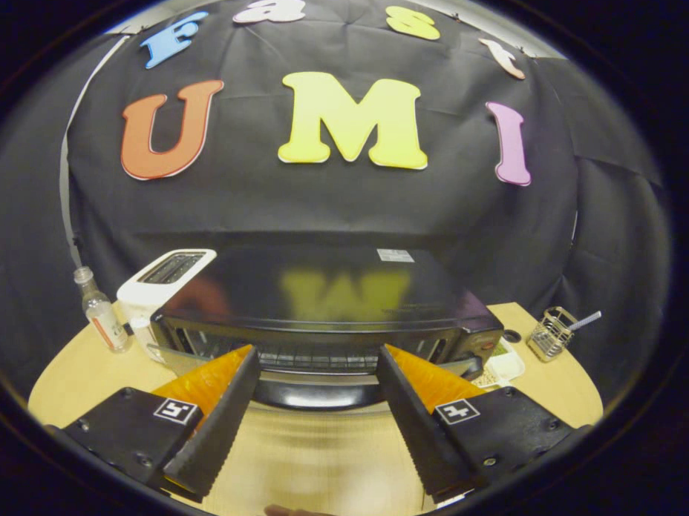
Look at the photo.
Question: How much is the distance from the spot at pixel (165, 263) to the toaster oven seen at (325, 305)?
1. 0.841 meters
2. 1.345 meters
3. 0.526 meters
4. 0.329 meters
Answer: 4.

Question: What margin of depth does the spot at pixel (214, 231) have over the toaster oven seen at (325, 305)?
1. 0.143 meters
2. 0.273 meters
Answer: 2.

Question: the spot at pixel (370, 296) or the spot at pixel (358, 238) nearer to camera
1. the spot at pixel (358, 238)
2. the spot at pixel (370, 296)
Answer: 2.

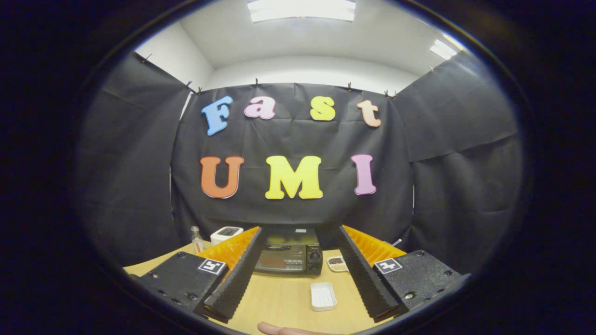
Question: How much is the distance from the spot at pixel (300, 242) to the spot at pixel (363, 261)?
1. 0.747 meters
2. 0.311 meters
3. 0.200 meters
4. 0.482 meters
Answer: 4.

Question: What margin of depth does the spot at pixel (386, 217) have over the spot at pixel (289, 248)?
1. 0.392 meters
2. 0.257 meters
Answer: 1.

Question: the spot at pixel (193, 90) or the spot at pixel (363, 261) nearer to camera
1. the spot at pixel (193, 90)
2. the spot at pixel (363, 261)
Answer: 2.

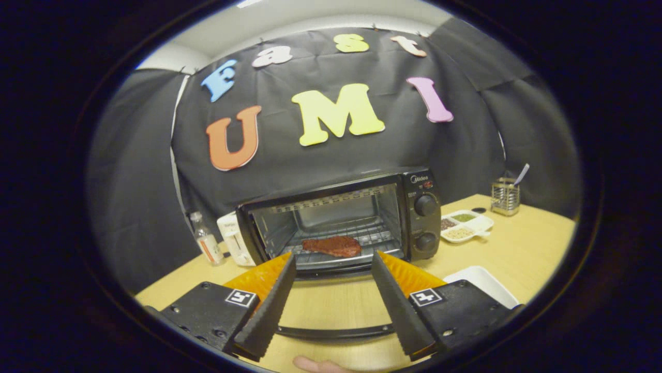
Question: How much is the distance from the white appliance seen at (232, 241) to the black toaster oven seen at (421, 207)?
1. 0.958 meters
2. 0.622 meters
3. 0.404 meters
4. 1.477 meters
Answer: 3.

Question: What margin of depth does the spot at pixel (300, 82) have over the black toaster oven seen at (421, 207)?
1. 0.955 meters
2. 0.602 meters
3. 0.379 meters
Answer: 3.

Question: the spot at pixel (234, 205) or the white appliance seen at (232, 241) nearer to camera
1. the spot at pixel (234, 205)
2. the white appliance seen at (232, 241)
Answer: 2.

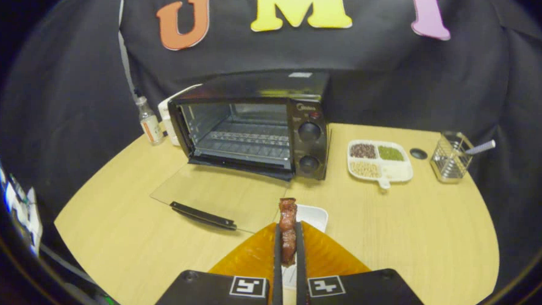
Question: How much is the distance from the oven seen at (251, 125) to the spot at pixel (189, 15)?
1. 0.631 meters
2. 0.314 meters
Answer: 1.

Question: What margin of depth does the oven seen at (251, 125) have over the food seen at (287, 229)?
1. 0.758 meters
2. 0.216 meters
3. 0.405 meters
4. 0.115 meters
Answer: 3.

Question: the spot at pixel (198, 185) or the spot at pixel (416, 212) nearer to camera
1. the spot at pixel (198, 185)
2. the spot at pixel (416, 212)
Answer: 2.

